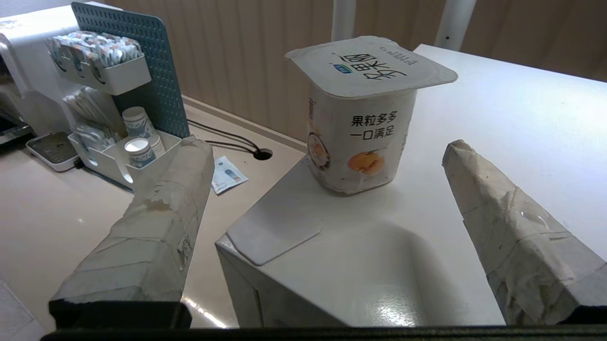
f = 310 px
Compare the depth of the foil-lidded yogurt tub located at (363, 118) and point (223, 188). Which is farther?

Point (223, 188).

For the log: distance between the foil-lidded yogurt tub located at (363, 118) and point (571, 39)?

Approx. 59.2 cm.

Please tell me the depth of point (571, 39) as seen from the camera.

Approx. 50.4 cm.

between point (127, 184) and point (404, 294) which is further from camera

Point (127, 184).

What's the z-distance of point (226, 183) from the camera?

Approx. 83.2 cm.

